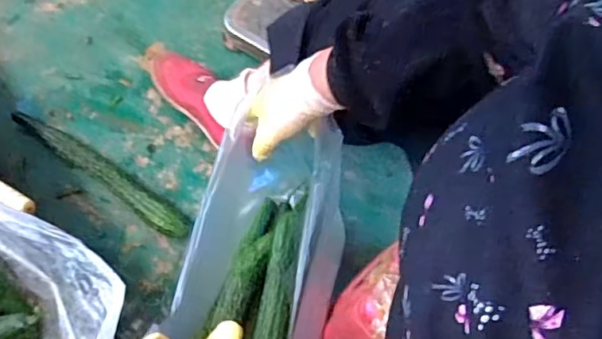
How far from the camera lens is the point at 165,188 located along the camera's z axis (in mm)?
873

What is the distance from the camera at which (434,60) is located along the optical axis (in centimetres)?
43.3

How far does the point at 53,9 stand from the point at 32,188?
35.7 centimetres

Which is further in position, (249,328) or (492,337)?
(249,328)

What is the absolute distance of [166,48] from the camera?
3.223 feet

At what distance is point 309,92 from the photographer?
0.553m

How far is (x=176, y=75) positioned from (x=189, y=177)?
0.164 metres

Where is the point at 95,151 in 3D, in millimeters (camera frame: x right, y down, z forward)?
(-328, -27, 884)

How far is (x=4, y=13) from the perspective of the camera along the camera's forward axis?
3.276ft

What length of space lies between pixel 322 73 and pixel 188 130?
43.5cm

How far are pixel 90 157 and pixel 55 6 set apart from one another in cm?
34.3

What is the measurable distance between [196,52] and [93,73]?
18.1 centimetres

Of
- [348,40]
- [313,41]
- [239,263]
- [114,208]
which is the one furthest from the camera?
[114,208]

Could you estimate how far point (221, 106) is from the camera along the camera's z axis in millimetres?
842

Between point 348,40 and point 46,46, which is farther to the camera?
point 46,46

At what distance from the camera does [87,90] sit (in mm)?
949

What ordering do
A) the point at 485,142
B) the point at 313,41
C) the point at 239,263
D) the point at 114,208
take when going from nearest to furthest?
the point at 485,142 → the point at 313,41 → the point at 239,263 → the point at 114,208

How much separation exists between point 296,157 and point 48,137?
0.385 meters

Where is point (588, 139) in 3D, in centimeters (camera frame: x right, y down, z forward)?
(10.5, -1.0, 21.6)

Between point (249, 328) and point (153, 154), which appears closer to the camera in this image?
point (249, 328)

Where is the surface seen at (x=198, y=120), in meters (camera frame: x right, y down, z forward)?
(-0.161, -0.074, 0.876)

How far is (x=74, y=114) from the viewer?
36.25 inches

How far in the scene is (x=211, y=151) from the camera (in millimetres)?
906
